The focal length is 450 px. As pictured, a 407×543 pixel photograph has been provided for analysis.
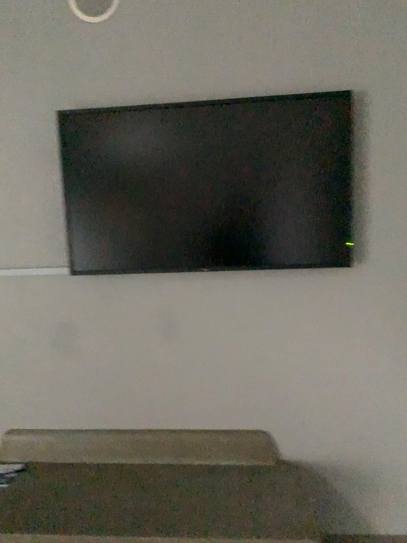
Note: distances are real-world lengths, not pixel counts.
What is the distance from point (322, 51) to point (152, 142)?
2.67 ft

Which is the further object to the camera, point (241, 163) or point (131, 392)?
point (131, 392)

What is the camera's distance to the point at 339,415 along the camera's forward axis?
2.10 meters

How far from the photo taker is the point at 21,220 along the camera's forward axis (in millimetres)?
2172

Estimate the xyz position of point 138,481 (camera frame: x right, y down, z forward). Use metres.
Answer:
(-0.29, 0.98, 2.05)

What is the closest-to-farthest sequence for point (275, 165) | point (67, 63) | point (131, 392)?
point (275, 165) → point (67, 63) → point (131, 392)

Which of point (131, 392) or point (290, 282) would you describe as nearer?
point (290, 282)

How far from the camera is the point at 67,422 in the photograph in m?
2.26

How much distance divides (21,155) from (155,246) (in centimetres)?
78

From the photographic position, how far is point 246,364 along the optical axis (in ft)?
6.98

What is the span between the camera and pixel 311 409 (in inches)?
83.3

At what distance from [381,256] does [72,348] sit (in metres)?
1.51

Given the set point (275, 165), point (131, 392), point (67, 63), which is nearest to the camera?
point (275, 165)

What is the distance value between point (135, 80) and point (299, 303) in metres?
1.24

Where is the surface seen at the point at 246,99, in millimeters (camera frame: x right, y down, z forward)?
(183, -701, 1911)

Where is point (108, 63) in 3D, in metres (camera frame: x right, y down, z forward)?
(-0.42, -0.90, 2.02)

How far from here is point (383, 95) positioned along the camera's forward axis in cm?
190

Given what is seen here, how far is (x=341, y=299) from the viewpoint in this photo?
2035mm

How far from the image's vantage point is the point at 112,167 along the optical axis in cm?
200

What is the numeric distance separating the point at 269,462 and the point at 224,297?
82 centimetres

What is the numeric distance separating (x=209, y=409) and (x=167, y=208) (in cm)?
98

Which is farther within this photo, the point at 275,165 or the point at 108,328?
the point at 108,328

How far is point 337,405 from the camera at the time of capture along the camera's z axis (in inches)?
82.6
